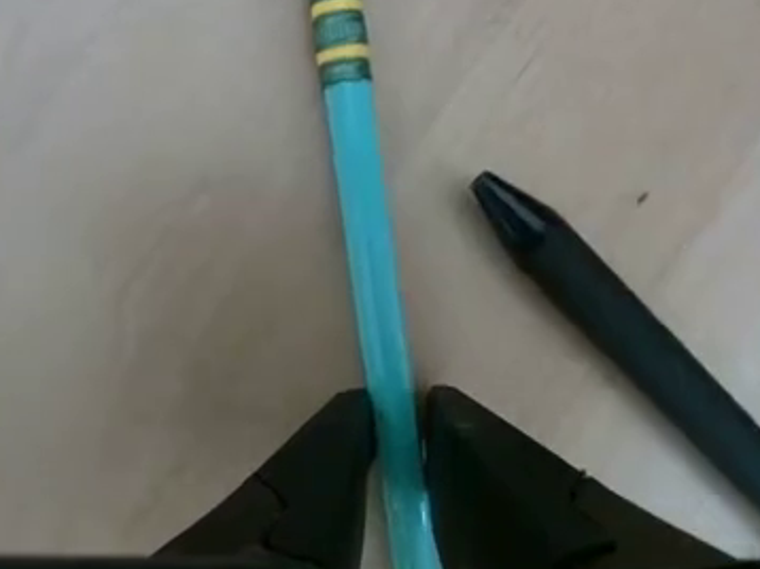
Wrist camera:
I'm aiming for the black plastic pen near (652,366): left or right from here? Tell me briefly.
Easy: right.
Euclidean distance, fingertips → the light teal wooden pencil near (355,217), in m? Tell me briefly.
0.039 metres, roughly.
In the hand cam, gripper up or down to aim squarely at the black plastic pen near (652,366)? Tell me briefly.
Up.
